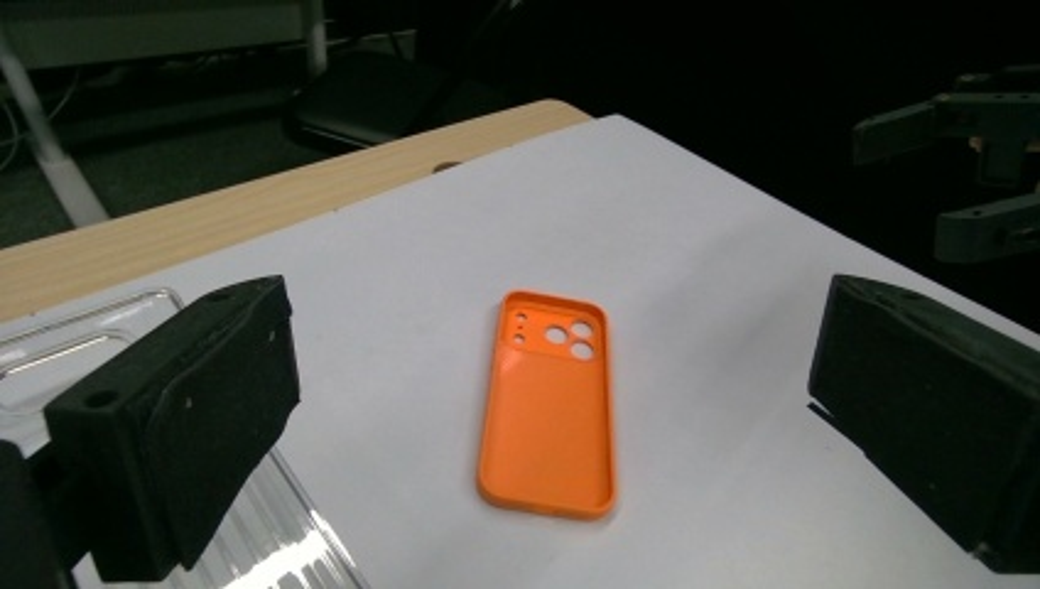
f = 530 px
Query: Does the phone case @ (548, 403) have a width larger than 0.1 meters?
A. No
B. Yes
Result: A.
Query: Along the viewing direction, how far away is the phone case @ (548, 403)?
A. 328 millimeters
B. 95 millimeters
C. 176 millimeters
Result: A.
